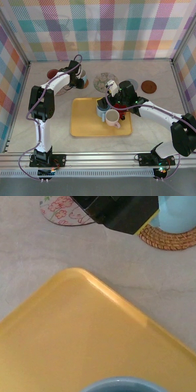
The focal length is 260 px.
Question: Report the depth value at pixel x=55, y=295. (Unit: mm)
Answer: 330 millimetres

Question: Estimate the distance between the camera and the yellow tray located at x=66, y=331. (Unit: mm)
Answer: 298 millimetres

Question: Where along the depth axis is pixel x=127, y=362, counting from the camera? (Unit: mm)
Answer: 262 millimetres

